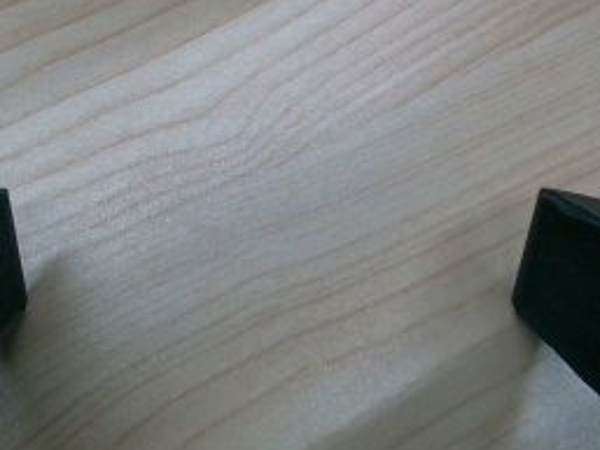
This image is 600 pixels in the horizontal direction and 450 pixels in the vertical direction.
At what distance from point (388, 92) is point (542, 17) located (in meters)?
0.047

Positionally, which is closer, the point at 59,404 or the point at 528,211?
the point at 59,404

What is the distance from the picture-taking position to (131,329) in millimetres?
90

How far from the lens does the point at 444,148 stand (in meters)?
0.113

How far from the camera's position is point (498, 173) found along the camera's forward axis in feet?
0.370

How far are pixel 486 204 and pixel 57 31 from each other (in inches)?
4.07

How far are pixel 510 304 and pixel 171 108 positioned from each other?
0.260 feet

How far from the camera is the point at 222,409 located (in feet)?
0.286

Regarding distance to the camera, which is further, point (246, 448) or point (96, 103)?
point (96, 103)

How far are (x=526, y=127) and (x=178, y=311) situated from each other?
85mm

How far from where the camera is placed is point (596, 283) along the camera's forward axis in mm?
77

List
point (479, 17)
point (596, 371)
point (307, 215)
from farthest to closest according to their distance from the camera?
point (479, 17), point (307, 215), point (596, 371)

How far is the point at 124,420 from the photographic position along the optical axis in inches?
3.31

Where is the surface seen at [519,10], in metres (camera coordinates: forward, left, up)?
(0.132, -0.053, 0.053)

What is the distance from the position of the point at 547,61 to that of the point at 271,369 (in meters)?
0.096

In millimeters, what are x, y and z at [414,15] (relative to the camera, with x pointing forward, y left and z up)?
(127, -27, 51)

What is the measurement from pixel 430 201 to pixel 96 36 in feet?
0.276

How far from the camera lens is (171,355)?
8.9cm

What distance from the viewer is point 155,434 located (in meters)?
0.084

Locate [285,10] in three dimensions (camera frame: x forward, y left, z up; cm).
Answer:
(12.3, 0.4, 5.2)

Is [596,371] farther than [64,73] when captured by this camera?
No

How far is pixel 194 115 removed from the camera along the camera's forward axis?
0.356 feet

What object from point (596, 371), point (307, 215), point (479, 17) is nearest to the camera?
point (596, 371)
